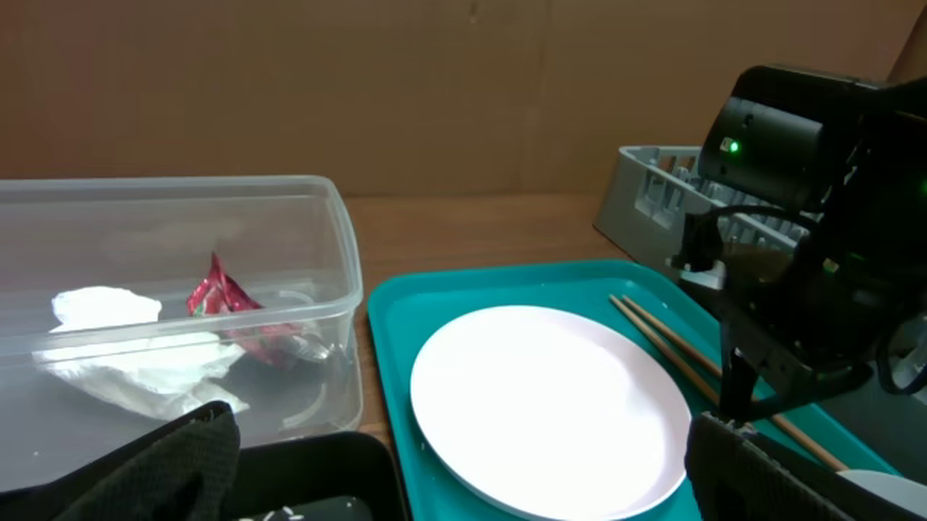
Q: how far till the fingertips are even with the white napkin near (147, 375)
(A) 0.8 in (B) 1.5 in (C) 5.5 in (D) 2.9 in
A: C
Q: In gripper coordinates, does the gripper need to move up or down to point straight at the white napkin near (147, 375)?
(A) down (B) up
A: A
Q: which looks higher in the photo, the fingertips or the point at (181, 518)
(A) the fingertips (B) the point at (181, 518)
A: A
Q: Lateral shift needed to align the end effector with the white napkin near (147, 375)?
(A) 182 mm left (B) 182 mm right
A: A
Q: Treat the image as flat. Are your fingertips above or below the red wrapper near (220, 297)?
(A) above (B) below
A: B
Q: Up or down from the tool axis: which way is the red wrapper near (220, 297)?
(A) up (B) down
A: B
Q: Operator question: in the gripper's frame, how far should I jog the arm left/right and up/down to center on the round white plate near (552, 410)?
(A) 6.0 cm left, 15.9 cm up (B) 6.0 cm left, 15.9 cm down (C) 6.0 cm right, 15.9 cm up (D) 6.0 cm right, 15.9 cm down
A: D
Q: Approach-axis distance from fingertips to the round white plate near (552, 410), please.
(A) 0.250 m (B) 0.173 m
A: B
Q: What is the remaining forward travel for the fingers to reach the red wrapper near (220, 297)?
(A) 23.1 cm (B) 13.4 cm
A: A
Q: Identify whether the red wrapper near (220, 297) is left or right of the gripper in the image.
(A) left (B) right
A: A
